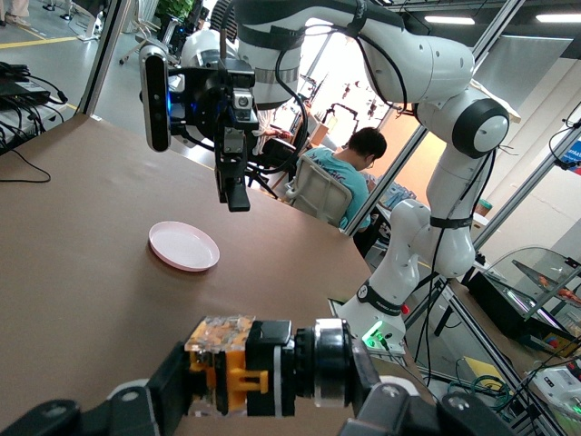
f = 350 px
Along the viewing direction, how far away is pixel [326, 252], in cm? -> 140.3 centimeters
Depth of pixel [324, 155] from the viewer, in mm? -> 2167 millimeters
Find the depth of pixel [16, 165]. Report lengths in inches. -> 33.6 inches
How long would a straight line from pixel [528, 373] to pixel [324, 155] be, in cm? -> 148.0 centimeters
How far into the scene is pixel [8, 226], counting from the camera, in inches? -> 27.1 inches
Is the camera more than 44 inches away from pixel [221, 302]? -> no
